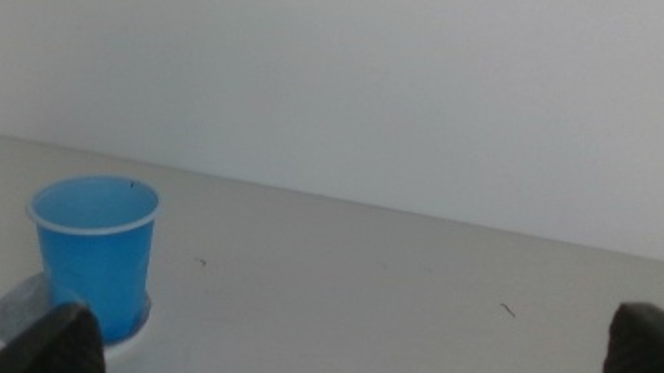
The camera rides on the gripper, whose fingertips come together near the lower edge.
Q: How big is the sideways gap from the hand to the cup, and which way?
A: left by 13.2cm
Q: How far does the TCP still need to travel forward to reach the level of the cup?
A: 31.8cm
